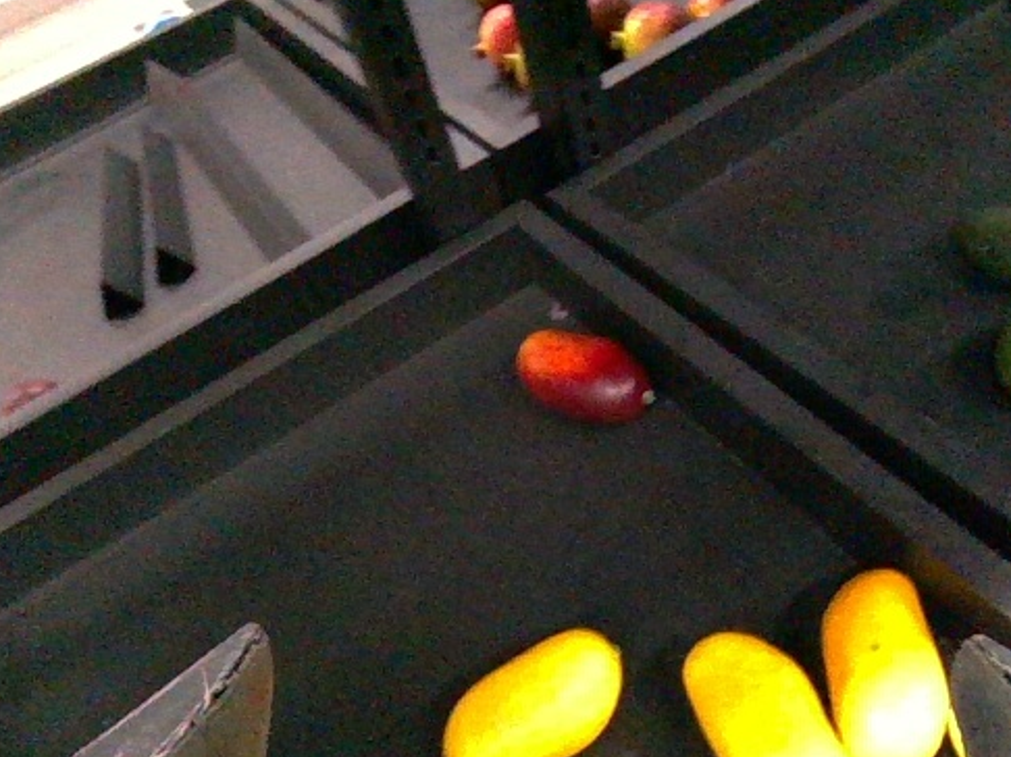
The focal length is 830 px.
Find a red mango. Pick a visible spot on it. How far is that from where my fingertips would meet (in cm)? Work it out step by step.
Where the fingertips would meet: pixel (608, 662), depth ≈ 10.0 cm
Red mango: pixel (583, 373), depth ≈ 63.4 cm
Ahead = object depth - fingertip depth = 63.4 - 10.0 = 53.4 cm
Right of the fingertips ≈ 2.3 cm
Down from the fingertips ≈ -10.1 cm
Distance = √(ahead² + right² + down²) = √(53.4² + 2.3² + (-10.1)²) = 54.4 cm
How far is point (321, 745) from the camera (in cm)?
54.2
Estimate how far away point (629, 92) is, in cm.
80.5
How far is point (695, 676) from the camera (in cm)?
46.8
